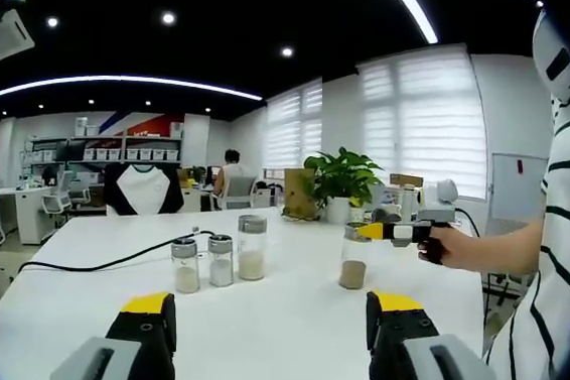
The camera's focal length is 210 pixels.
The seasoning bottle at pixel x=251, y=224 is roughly five centimetres across.
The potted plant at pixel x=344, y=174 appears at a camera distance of eighty-eight centimetres.
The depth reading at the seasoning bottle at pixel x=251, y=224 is thirty-eight centimetres.
